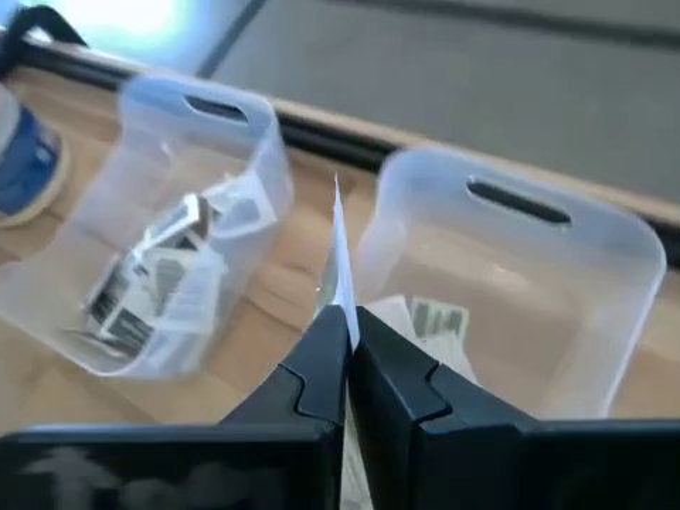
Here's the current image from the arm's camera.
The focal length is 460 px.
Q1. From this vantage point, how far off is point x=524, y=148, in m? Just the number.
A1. 1.262

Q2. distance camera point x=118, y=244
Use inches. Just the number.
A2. 14.6

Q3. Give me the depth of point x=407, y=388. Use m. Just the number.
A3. 0.069

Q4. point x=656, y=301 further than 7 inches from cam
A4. Yes.

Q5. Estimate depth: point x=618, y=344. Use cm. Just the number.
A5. 26.7

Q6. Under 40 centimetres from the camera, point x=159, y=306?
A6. Yes.

